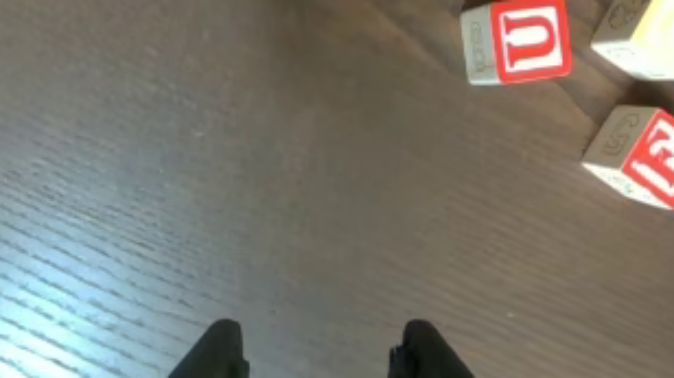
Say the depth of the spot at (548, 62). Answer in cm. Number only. 26.4
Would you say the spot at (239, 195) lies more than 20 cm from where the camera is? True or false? True.
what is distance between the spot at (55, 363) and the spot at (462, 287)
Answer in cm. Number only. 16.4
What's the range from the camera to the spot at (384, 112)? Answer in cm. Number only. 28.7
